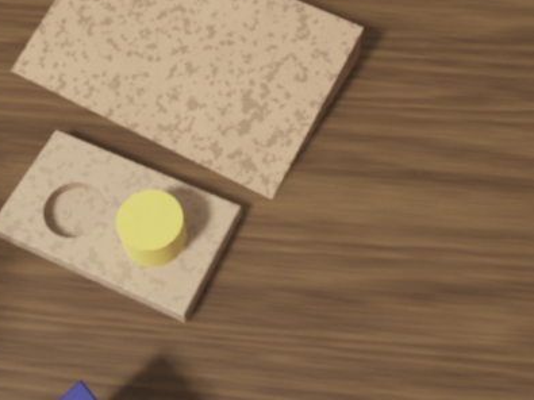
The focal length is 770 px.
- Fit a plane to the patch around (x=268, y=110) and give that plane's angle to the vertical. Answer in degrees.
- Roughly 75 deg
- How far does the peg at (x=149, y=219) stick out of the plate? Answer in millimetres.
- Roughly 17 mm
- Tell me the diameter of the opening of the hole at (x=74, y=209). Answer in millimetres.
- Roughly 26 mm
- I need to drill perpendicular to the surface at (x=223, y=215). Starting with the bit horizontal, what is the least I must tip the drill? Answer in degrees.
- Roughly 90 deg
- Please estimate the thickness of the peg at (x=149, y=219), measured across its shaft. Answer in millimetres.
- Roughly 26 mm
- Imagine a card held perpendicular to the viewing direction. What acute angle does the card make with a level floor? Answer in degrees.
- Roughly 27 deg
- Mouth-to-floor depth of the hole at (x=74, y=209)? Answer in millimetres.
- Roughly 6 mm
